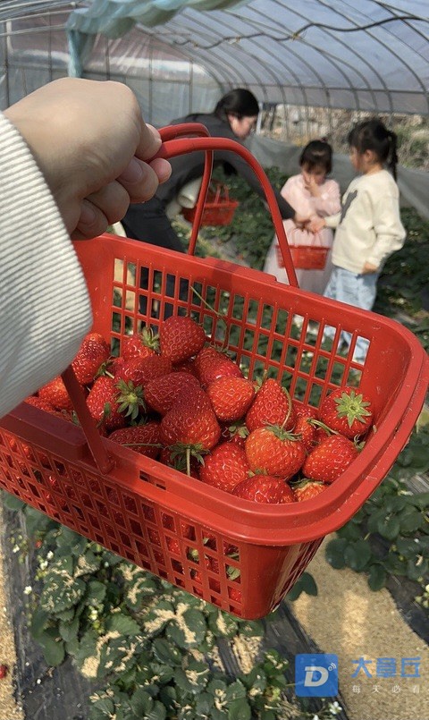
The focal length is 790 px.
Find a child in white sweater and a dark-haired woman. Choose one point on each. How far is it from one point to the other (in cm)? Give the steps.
Child in white sweater: at (365, 222), depth: about 321.5 cm
Dark-haired woman: at (192, 168), depth: about 297.8 cm
Offset in the image plane: about 71.7 cm
Depth offset = 321.5 - 297.8 = 23.7 cm
Distance = sqrt(offset in the image plane^2 + depth offset^2) = sqrt(71.7^2 + 23.7^2) = 75.5 cm
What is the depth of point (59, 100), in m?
1.199
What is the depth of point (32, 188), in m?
1.105
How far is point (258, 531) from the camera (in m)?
1.282
